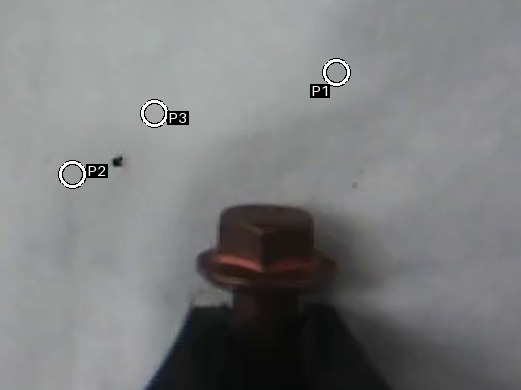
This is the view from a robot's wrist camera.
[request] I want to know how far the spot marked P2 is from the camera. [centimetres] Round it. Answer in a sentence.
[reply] Seen from the camera, the spot marked P2 lies at a depth of 12 centimeters.
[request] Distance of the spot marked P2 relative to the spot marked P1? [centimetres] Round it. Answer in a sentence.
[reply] Between the spot marked P1 and the spot marked P2, the distance is 5 centimeters.
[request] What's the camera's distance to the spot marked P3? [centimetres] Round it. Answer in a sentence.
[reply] The distance between the lens and the spot marked P3 is 11 centimeters.
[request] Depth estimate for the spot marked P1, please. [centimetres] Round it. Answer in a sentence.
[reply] The spot marked P1 is at a depth of 10 centimeters.
